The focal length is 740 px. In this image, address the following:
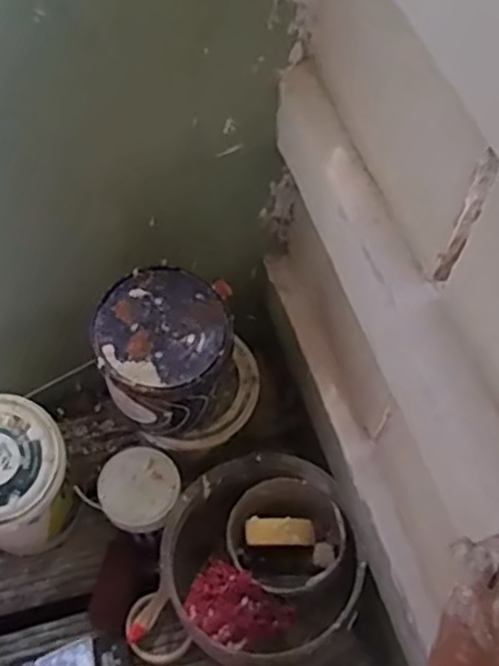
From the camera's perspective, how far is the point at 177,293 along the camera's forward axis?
0.832 metres

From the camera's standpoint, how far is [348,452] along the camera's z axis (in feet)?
2.834

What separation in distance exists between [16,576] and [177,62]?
0.726 m

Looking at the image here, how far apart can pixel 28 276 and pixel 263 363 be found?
40.5 cm

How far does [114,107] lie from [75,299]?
0.938 feet

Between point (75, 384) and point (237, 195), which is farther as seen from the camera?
point (75, 384)

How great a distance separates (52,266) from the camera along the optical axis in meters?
0.903

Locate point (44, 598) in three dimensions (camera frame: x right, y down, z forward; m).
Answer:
(-0.294, 0.381, 1.015)

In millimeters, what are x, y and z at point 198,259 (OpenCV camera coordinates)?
(-67, -94, 975)

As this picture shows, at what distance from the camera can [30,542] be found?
96.3 centimetres

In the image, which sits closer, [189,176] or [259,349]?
[189,176]

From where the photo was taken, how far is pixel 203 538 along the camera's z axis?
100.1 centimetres

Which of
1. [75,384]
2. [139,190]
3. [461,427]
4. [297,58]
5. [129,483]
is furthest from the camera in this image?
[75,384]

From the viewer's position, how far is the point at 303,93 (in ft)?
2.563

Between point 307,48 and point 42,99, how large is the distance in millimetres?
263

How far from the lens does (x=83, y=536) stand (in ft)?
3.451

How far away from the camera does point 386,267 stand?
2.169 ft

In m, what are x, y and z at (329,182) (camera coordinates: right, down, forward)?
(0.074, -0.138, 0.721)

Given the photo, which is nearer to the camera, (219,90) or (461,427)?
(461,427)

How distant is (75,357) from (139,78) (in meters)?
0.434

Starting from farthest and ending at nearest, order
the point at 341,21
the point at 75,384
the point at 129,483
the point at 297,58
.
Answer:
the point at 75,384 > the point at 129,483 > the point at 297,58 > the point at 341,21

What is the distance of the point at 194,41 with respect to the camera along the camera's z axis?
731 mm

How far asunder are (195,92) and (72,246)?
0.238 meters
